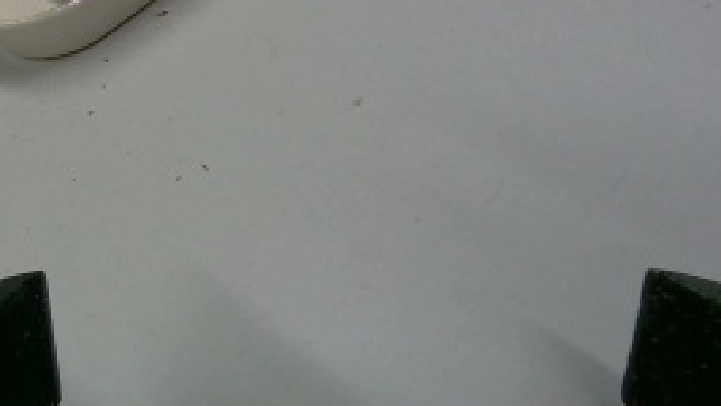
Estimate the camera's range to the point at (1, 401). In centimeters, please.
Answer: 6.9cm
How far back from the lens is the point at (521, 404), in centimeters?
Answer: 10.7cm
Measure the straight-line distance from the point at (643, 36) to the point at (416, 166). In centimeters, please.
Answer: 7.0cm
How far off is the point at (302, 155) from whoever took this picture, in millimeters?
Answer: 148mm
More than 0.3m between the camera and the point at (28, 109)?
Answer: nope
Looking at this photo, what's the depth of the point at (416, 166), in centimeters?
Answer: 14.3cm
